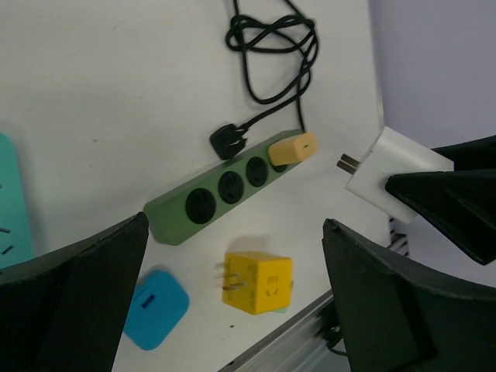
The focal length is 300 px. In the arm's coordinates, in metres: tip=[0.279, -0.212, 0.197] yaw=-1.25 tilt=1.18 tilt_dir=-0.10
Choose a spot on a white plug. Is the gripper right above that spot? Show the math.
White plug: pixel (395, 154)
Going straight down, the gripper lands at: (103, 222)
Offset right in the image: about 0.118 m
Offset up in the image: about 0.050 m
Image right, in the arm's axes = (cos(yaw), sin(yaw)) = (cos(-1.25), sin(-1.25)) = (0.315, -0.949)
Image up, in the arm's axes = (-sin(yaw), cos(yaw)) = (0.949, 0.315)
Move = offset right * image right + offset up * image up = 0.118 * (0.315, -0.949) + 0.050 * (0.949, 0.315) = (0.085, -0.096) m
Target = tip + move = (0.279, -0.212) + (0.085, -0.096) = (0.364, -0.308) m
Length of the move = sqrt(0.085^2 + (-0.096)^2) = 0.128 m
Lined up (within 0.02 m)? 0.128 >= 0.02, so no
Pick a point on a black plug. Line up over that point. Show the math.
Black plug: pixel (228, 141)
Going straight down, the gripper lands at: (103, 222)
Offset right in the image: about 0.123 m
Offset up in the image: about 0.096 m
Image right, in the arm's axes = (cos(yaw), sin(yaw)) = (cos(-1.25), sin(-1.25)) = (0.315, -0.949)
Image up, in the arm's axes = (-sin(yaw), cos(yaw)) = (0.949, 0.315)
Move = offset right * image right + offset up * image up = 0.123 * (0.315, -0.949) + 0.096 * (0.949, 0.315) = (0.130, -0.086) m
Target = tip + move = (0.279, -0.212) + (0.130, -0.086) = (0.409, -0.298) m
Length of the move = sqrt(0.130^2 + (-0.086)^2) = 0.156 m
Lined up already (within 0.02 m)? 0.156 >= 0.02, so no
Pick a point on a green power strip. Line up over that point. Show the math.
Green power strip: pixel (180, 213)
Going straight down, the gripper lands at: (103, 222)
Offset right in the image: about 0.060 m
Offset up in the image: about 0.010 m
Image right, in the arm's axes = (cos(yaw), sin(yaw)) = (cos(-1.25), sin(-1.25)) = (0.315, -0.949)
Image up, in the arm's axes = (-sin(yaw), cos(yaw)) = (0.949, 0.315)
Move = offset right * image right + offset up * image up = 0.060 * (0.315, -0.949) + 0.010 * (0.949, 0.315) = (0.028, -0.054) m
Target = tip + move = (0.279, -0.212) + (0.028, -0.054) = (0.307, -0.266) m
Length of the move = sqrt(0.028^2 + (-0.054)^2) = 0.061 m
Lined up already (within 0.02 m)? 0.061 >= 0.02, so no
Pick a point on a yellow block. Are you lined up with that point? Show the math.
Yellow block: pixel (257, 275)
Going straight down, the gripper lands at: (103, 222)
Offset right in the image: about 0.146 m
Offset up in the image: about -0.054 m
Image right, in the arm's axes = (cos(yaw), sin(yaw)) = (cos(-1.25), sin(-1.25)) = (0.315, -0.949)
Image up, in the arm's axes = (-sin(yaw), cos(yaw)) = (0.949, 0.315)
Move = offset right * image right + offset up * image up = 0.146 * (0.315, -0.949) + (-0.054) * (0.949, 0.315) = (-0.005, -0.156) m
Target = tip + move = (0.279, -0.212) + (-0.005, -0.156) = (0.274, -0.368) m
Length of the move = sqrt((-0.005)^2 + (-0.156)^2) = 0.156 m
Lined up (within 0.02 m)? 0.156 >= 0.02, so no
